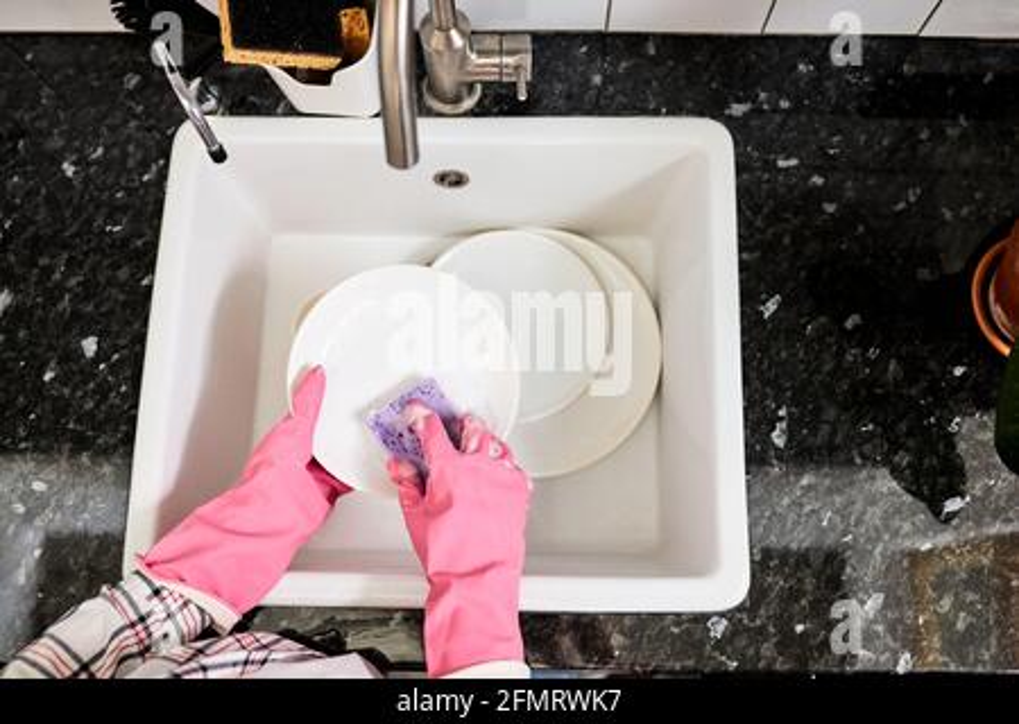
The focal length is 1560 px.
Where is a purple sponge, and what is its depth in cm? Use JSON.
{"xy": [401, 431], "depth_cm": 146.1}
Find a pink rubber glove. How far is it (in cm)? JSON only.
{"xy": [467, 541], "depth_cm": 136.2}
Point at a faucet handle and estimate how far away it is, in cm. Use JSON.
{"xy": [519, 62], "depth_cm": 139.3}
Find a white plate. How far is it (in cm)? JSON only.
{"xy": [592, 410], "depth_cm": 153.3}
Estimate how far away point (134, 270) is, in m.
1.442
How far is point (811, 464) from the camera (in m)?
1.369
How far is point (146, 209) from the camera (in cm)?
146.0
